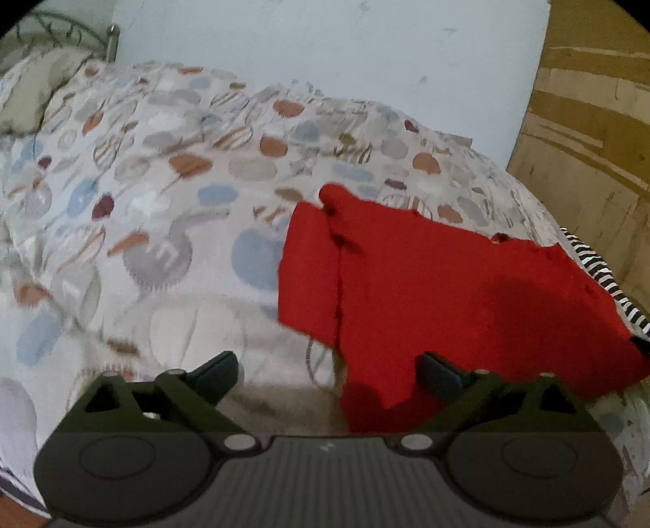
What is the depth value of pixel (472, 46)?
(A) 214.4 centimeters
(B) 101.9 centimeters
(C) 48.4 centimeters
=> B
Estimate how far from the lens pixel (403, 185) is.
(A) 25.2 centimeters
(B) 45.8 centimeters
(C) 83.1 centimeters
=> B
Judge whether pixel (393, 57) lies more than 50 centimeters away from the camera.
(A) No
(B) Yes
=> B
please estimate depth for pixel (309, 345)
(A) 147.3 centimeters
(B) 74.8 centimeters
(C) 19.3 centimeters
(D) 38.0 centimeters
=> C
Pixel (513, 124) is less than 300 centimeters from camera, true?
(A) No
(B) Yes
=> B
